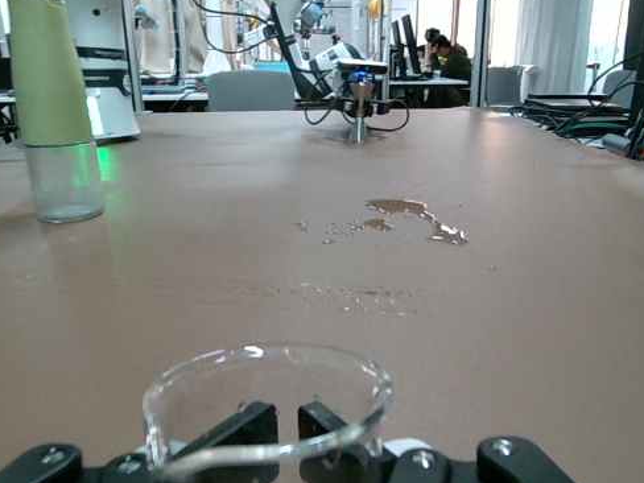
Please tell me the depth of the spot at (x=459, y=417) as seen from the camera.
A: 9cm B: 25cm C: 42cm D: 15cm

B

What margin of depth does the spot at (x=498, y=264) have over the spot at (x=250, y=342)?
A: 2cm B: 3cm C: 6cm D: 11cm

D

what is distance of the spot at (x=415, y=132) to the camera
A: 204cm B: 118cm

B

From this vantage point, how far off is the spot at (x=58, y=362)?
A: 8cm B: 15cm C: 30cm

C

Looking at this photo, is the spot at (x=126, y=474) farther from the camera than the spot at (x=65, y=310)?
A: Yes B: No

B

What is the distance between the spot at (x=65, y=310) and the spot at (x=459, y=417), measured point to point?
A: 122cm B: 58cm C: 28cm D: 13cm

C

